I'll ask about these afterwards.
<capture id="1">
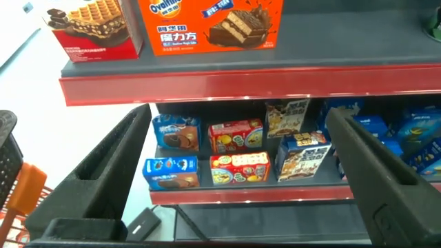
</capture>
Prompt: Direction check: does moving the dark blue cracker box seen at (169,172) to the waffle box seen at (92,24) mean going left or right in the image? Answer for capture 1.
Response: left

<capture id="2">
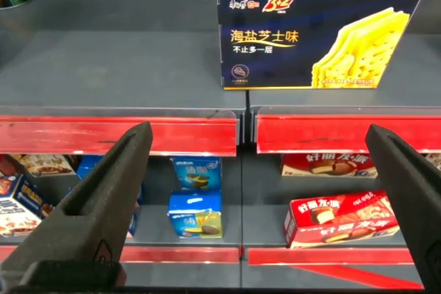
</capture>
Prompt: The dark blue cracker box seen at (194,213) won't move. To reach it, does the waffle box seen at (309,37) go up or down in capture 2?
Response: down

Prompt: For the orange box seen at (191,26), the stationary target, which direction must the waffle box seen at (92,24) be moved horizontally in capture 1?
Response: right

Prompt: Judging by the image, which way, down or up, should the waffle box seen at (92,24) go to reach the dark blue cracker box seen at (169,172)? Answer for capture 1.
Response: down

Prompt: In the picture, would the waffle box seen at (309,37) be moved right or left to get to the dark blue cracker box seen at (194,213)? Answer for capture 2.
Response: left

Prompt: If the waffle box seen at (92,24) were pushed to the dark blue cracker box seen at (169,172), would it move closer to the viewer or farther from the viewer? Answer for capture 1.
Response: farther

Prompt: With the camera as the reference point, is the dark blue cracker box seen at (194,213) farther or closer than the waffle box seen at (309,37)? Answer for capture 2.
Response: farther

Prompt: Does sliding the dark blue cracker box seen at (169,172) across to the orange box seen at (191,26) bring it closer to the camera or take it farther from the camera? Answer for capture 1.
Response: closer

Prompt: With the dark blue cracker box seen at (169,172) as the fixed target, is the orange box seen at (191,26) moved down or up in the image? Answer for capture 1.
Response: down

